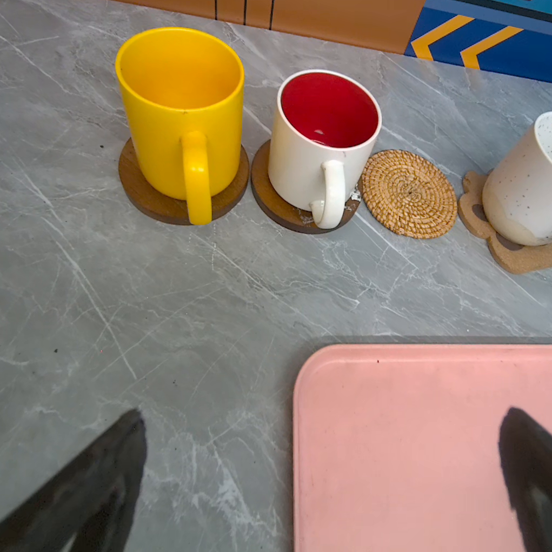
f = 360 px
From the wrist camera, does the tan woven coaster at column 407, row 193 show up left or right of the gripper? right
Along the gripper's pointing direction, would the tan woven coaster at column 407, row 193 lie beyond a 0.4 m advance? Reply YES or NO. NO
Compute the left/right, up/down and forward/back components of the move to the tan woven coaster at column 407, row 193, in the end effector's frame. right by 0.091 m; down by 0.055 m; forward by 0.288 m
